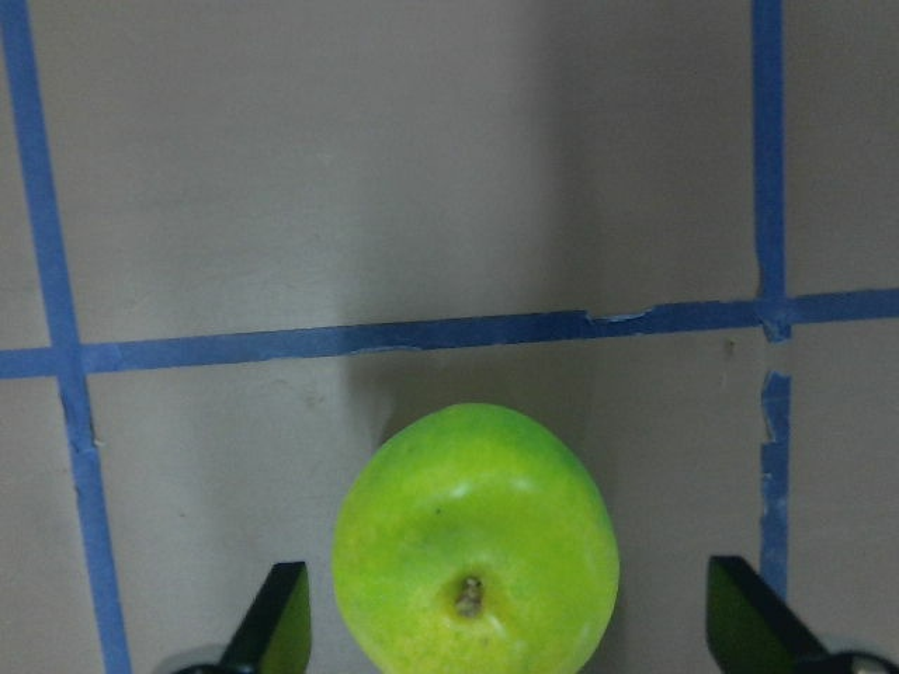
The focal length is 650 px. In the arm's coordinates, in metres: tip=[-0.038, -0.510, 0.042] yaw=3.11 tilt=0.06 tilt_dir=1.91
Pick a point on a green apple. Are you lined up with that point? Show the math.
Green apple: at (475, 558)
Spot straight below the gripper: (503, 573)
Offset right in the picture ≈ -0.006 m
Offset up in the picture ≈ 0.007 m
Picture right, in the arm's axes = (cos(yaw), sin(yaw)) = (cos(3.11), sin(3.11)) = (-1.000, 0.032)
Picture up, in the arm's axes = (-sin(yaw), cos(yaw)) = (-0.032, -1.000)
Move = offset right × picture right + offset up × picture up = -0.006 × (-1.000, 0.032) + 0.007 × (-0.032, -1.000) = (0.006, -0.007) m
Target = tip + move = (-0.038, -0.510) + (0.006, -0.007) = (-0.032, -0.517) m
Length of the move = √(0.006² + (-0.007)²) = 0.009 m
Lined up (within 0.02 m)? 0.009 < 0.02, so yes
